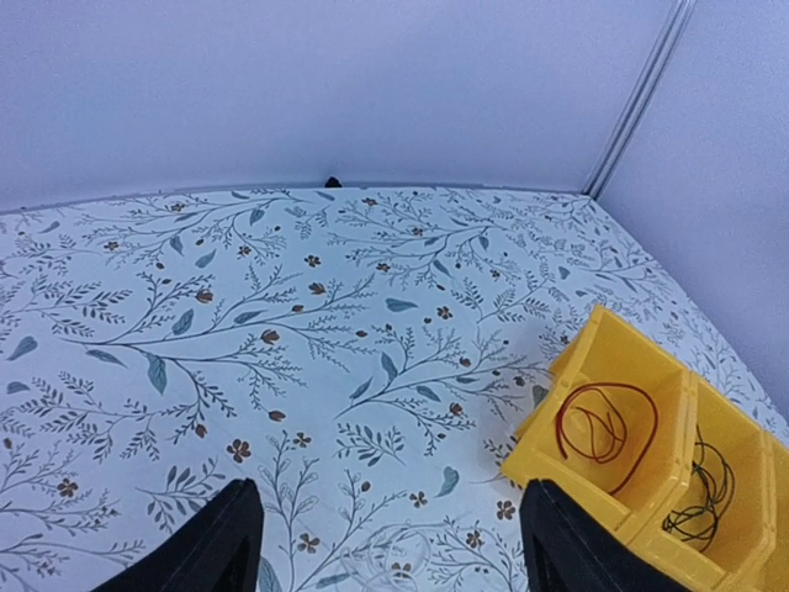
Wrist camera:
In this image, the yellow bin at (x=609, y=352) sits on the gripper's right.
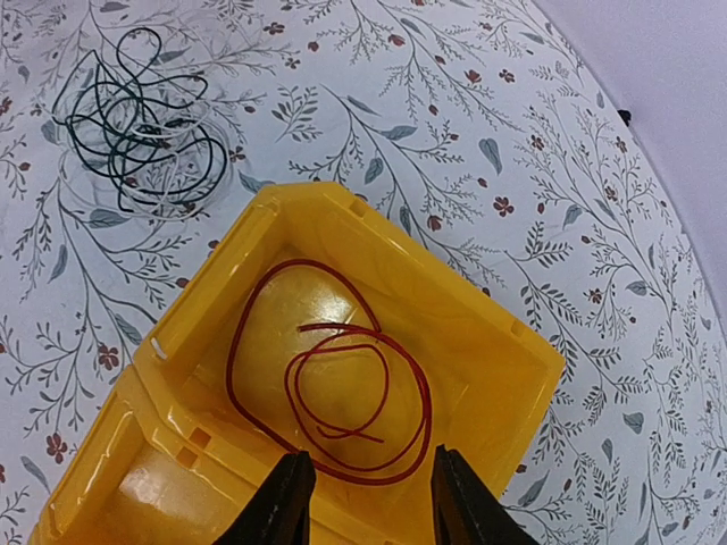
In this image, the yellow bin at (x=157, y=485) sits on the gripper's left.
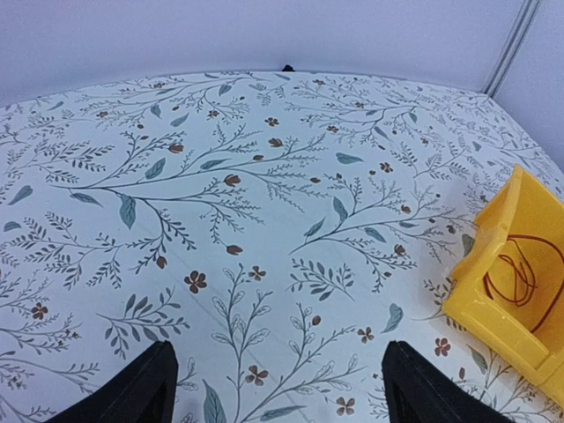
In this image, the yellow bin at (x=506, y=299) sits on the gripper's right.
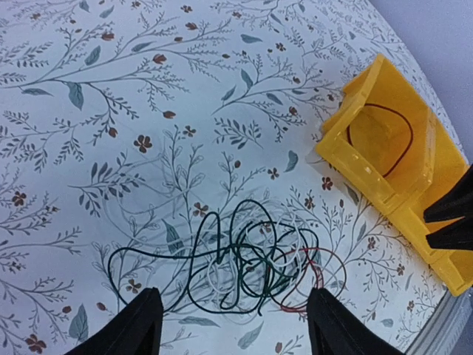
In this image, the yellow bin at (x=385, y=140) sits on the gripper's right.
